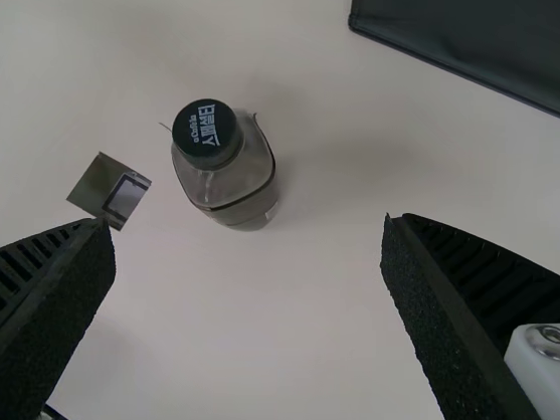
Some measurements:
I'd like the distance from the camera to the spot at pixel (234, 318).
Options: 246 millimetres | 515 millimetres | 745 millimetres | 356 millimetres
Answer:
356 millimetres
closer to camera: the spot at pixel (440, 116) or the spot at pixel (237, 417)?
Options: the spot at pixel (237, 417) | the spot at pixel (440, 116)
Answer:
the spot at pixel (237, 417)
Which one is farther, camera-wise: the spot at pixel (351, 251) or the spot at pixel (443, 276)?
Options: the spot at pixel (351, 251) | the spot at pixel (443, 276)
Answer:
the spot at pixel (351, 251)
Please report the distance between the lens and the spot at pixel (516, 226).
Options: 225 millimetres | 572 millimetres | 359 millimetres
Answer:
359 millimetres
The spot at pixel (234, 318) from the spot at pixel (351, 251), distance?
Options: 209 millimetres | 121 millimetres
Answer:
121 millimetres
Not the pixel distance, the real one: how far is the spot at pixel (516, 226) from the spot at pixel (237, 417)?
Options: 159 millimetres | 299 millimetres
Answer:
299 millimetres
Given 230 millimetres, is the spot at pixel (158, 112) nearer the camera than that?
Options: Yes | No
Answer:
No
